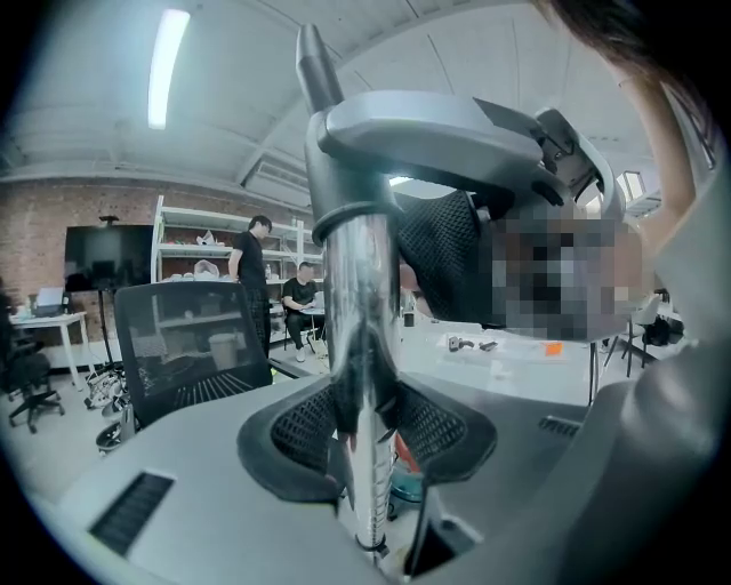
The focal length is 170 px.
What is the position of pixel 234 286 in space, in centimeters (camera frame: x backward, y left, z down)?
(-63.9, 54.5, -1.9)

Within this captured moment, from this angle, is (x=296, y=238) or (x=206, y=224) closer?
(x=206, y=224)

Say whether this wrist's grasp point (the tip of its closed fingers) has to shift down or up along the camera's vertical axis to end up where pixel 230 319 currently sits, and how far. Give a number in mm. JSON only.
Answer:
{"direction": "down", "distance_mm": 59}

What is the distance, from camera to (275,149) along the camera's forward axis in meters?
2.053

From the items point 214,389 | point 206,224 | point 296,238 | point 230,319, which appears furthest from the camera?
point 296,238

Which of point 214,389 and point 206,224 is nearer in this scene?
point 214,389

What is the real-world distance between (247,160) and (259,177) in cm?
35.1

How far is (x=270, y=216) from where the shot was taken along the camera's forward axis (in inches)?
121.21

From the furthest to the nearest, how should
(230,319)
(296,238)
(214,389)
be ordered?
1. (296,238)
2. (230,319)
3. (214,389)

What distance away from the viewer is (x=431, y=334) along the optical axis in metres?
3.230

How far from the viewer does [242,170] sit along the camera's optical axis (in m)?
2.161

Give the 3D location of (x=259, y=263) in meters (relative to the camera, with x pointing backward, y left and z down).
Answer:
(-1.608, 1.053, -0.279)

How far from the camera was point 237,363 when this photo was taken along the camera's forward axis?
21.25 inches

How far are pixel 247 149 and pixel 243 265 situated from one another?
200.8cm

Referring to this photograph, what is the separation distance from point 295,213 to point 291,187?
0.870 m

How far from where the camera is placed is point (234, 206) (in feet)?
8.190

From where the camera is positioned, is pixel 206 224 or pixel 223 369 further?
pixel 206 224

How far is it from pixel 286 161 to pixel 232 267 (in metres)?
2.154

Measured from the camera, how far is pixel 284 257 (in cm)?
311.4

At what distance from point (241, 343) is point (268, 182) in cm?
299.0

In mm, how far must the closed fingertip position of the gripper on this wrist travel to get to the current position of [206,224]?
3189

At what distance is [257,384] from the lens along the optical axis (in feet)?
1.878

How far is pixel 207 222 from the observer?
190.5 cm

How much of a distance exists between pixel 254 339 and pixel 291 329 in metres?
1.511

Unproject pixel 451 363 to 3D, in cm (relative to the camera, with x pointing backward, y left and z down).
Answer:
(-115.2, -65.6, 54.4)

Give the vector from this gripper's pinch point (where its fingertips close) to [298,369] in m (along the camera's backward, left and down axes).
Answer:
(-0.487, 0.250, 0.243)
